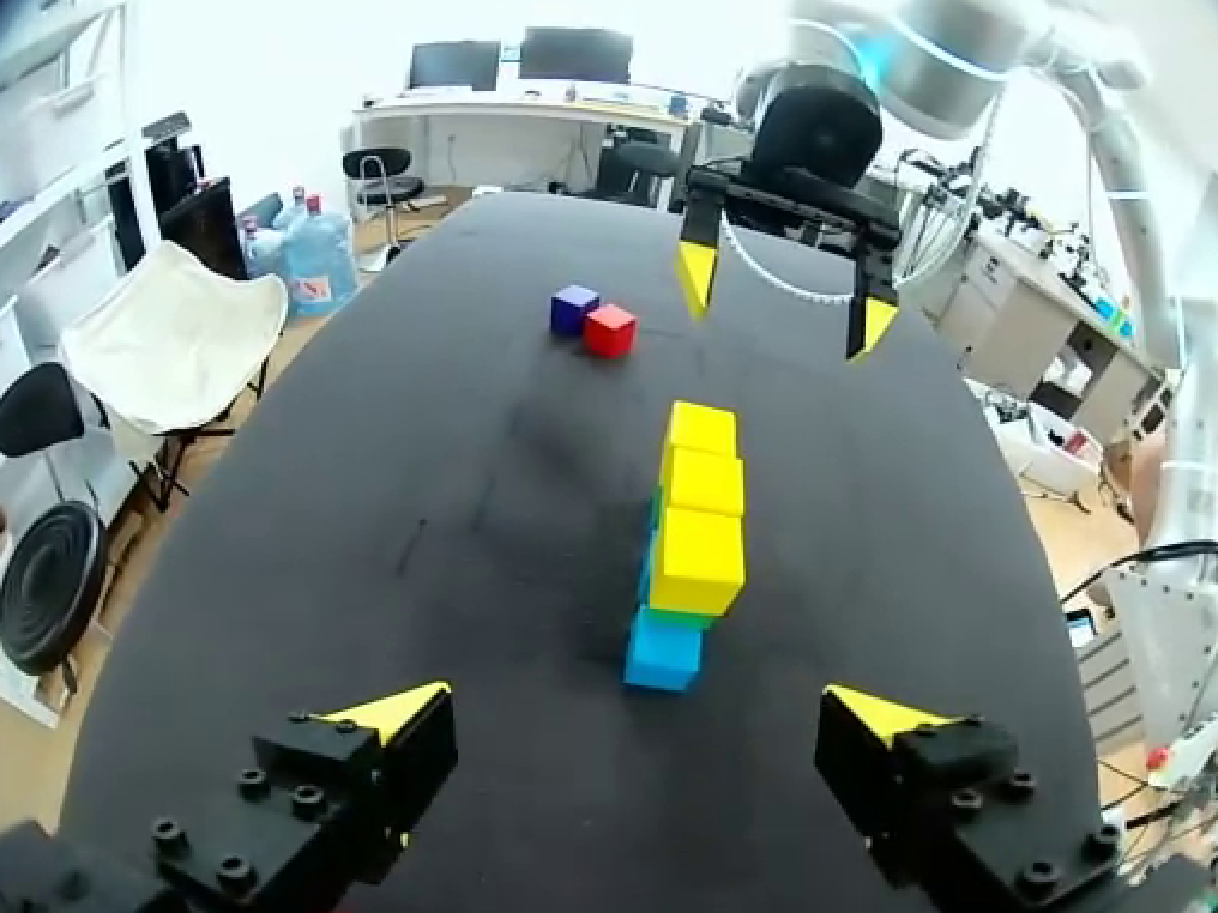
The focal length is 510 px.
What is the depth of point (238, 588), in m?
0.226
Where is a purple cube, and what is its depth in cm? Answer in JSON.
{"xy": [576, 300], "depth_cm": 39.5}
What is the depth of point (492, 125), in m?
2.408
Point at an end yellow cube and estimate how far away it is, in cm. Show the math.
Location: (698, 427)
Edge pixels: (665, 442), (736, 452)
Size in pixels = sqrt((736 - 665)^2 + (452 - 442)^2) = 72 px
Real size ≈ 3.3 cm
Distance = focal length * real size / size in pixels = 510 * 3.3 / 72 = 23.4 cm
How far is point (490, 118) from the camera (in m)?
2.367
